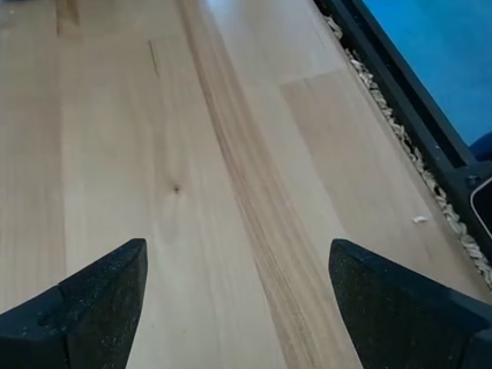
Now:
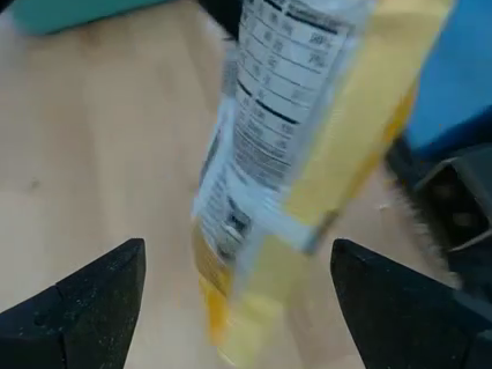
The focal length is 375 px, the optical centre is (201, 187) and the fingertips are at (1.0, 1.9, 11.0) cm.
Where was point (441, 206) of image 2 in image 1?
out of view
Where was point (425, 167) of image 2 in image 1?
[480, 166]
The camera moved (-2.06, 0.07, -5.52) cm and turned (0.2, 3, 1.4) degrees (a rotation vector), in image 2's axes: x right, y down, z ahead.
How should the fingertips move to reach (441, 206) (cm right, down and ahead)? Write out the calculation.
Same point in image 1: out of view, so can't triangulate
Estimated depth ~ 20.7 cm
Right of the camera ~ 13.4 cm
Down from the camera ~ 1.0 cm
Offset = (right, down, depth) - fingertips = (13.4, 1.0, 20.7) - (1.0, 1.9, 11.0) = (12.4, -0.9, 9.7) cm
Would the fingertips close on that exact spot? no
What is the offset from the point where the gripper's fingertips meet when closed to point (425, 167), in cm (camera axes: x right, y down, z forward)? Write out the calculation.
Same point in image 1: (480, 166)
Lens distortion: small
Without the rotation = (480, 166) rotated by (-0.2, -3, -1.4) degrees = (450, 162)
Disparity in x = 450 - 425 = 25 px
Pixels from centre = 450 - 201 = 249 px
Depth = (focal length * move right - pixels from centre * move ahead) / disparity = (375 * (-2.06) - 249 * (-5.52)) / 25 = (-772.5 - (-1374.48)) / 25 = 601.98 / 25 = 24.1 cm
Right of the camera = (x - centre x) * depth / focal length = (425 - 201) * 24.1 / 375 = 14.4 cm
Down from the camera = (y - centre y) * depth / focal length = (167 - 187) * 24.1 / 375 = -1.3 cm
Offset = (right, down, depth) - fingertips = (14.4, -1.3, 24.1) - (1.0, 1.9, 11.0) = (13.4, -3.2, 13.1) cm
Would the fingertips close on that exact spot? no
